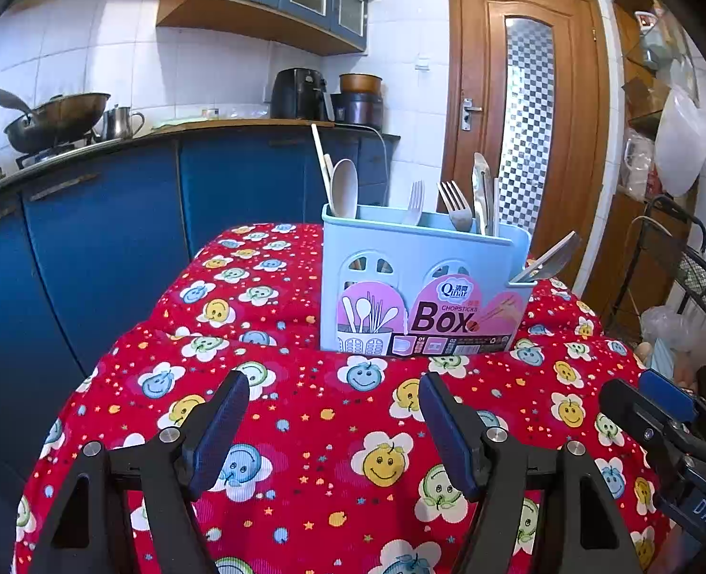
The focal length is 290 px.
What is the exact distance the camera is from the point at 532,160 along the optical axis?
3.869ft

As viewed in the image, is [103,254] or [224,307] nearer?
[224,307]

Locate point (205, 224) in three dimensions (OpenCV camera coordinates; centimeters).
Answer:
(-37.8, -16.4, 67.8)

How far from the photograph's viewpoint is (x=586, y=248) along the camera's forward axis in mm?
1179

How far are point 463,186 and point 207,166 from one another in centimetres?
126.2

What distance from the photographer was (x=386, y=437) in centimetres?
16.8

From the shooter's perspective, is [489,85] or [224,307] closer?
[224,307]

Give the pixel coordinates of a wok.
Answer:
(58, 118)

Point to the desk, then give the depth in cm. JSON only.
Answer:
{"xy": [324, 453], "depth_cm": 15.5}

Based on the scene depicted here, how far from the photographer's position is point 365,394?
19.9cm

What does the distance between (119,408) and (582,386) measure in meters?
0.387

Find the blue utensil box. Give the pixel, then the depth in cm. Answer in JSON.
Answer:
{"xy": [419, 301], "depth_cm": 21.5}

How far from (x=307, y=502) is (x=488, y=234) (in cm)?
26.0

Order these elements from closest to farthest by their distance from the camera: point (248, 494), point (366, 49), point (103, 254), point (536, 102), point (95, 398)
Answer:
point (248, 494) → point (95, 398) → point (103, 254) → point (536, 102) → point (366, 49)

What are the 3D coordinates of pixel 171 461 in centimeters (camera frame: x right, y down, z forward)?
(-4.7, 4.6, 5.6)

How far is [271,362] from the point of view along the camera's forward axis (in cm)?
21.9

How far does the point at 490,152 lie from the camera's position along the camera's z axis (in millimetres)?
1275

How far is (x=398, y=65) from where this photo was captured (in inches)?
50.38

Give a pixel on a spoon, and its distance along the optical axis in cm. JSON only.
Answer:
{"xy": [550, 261], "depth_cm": 21.9}

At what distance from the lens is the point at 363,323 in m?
0.225

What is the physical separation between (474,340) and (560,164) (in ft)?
4.716
